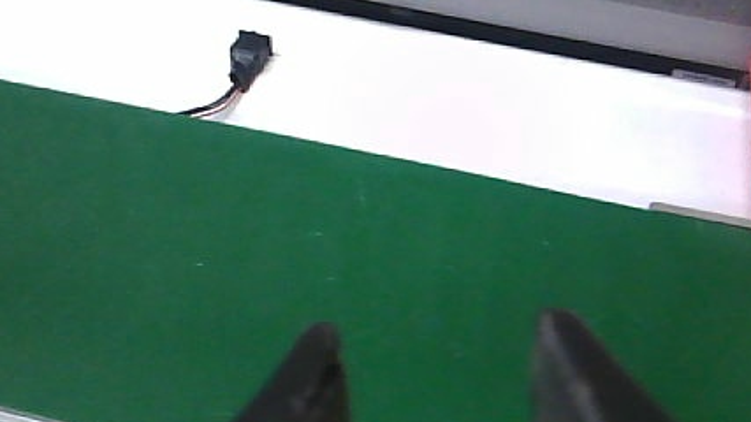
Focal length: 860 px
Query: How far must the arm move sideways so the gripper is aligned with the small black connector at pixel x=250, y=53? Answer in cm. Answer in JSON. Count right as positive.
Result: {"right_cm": -11.5}
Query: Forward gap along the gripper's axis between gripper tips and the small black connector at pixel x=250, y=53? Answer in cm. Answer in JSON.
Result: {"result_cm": 41.0}
